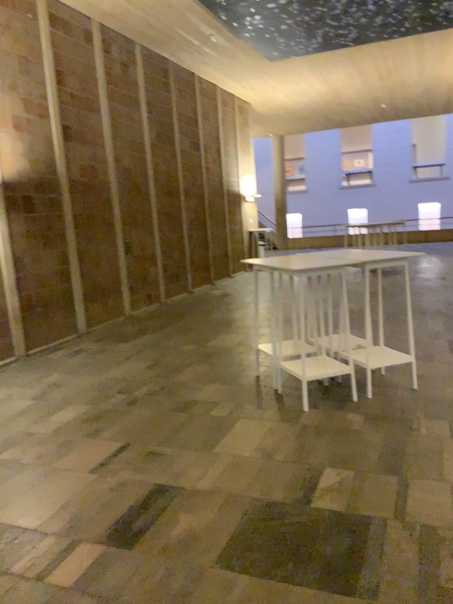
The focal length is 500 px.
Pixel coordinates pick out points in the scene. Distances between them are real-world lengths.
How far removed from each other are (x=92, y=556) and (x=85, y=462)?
105 cm

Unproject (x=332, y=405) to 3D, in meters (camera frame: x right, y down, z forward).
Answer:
(0.89, 0.91, 4.14)

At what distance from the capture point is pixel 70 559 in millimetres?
2455

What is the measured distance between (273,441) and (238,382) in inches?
50.7

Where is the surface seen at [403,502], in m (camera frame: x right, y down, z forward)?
(0.96, 1.12, 2.70)

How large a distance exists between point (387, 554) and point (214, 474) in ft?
3.85

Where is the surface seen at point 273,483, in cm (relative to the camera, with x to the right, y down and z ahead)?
(29, 113, 299)

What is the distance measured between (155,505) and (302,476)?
0.89 m

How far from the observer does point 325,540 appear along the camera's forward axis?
2.45 meters

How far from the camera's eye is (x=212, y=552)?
242 centimetres

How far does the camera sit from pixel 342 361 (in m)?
4.56

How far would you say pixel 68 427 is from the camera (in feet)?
13.4

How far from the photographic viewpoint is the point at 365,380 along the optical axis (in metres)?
4.56

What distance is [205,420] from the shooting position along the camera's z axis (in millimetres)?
4035

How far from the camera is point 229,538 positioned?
8.25ft

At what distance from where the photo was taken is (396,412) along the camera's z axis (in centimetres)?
390
